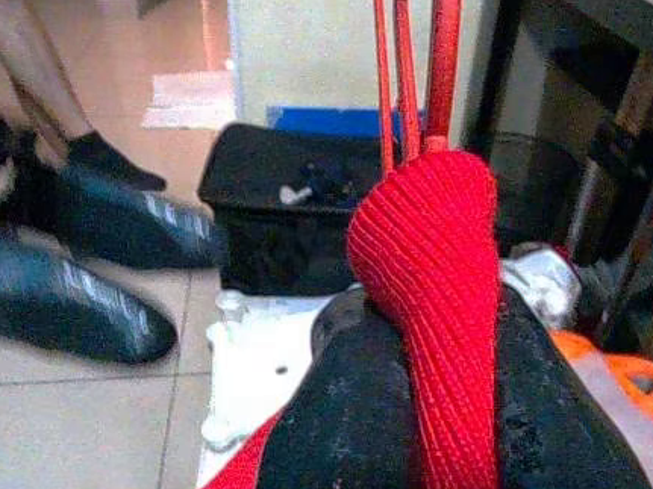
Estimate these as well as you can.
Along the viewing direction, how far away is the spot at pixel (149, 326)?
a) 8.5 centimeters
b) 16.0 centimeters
b)

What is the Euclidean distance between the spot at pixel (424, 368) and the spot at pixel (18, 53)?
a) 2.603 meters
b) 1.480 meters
b)

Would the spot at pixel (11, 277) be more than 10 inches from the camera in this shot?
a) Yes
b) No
b)

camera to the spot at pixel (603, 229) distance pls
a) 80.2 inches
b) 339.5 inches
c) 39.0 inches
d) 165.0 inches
c)

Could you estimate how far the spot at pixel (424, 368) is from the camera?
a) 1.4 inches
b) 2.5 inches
b)

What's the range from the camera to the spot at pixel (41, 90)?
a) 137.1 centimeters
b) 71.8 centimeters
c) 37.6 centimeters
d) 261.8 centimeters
a)

